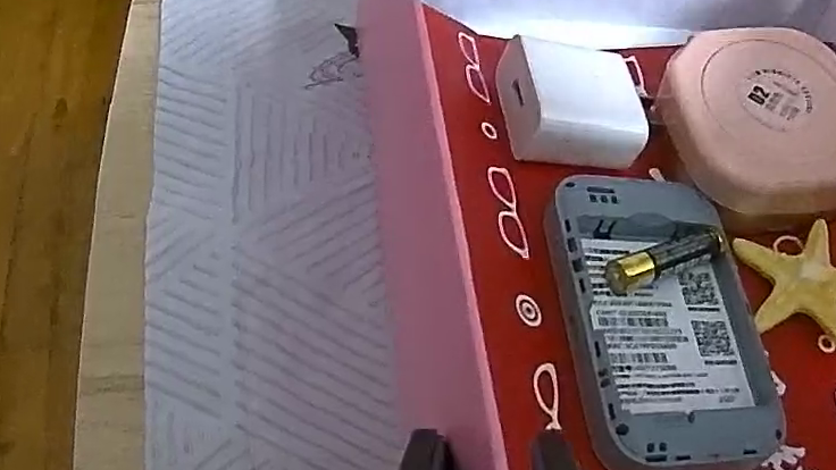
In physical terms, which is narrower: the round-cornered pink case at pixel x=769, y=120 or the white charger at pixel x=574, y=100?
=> the white charger
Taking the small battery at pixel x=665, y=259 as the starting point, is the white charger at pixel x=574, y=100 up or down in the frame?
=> up
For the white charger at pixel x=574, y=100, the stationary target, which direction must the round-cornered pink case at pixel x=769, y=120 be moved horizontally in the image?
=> left
